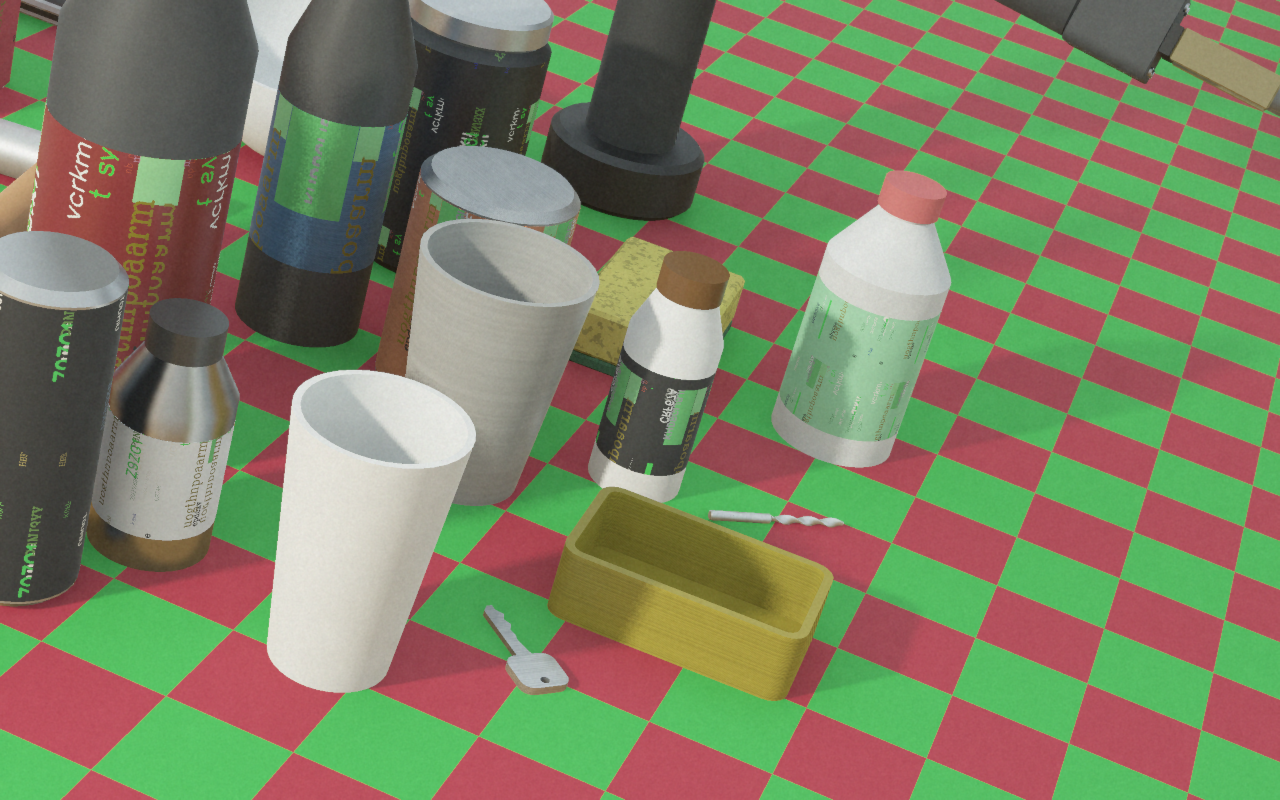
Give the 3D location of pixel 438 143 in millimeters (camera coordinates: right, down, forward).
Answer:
(-99, -126, 1144)

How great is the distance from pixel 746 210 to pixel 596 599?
19.11 inches

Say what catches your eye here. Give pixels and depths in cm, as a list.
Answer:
- key (525, 662): 91.0 cm

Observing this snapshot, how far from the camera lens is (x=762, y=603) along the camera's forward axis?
3.249 feet

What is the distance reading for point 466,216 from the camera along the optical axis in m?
1.017

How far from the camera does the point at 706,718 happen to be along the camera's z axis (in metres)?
0.915

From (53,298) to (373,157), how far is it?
27.8 centimetres

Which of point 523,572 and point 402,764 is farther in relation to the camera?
point 523,572

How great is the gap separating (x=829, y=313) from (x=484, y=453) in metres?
0.202

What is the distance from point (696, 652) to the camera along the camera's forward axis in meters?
0.937

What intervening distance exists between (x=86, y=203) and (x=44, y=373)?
0.099m

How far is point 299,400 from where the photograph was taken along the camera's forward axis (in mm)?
834

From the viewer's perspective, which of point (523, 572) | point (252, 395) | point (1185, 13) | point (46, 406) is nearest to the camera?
point (46, 406)

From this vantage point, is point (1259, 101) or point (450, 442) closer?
point (450, 442)

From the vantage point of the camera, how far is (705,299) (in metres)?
1.008

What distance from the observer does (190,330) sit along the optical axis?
870 millimetres

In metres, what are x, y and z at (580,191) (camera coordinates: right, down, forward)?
(-0.034, -0.118, 1.315)

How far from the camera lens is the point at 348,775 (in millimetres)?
828
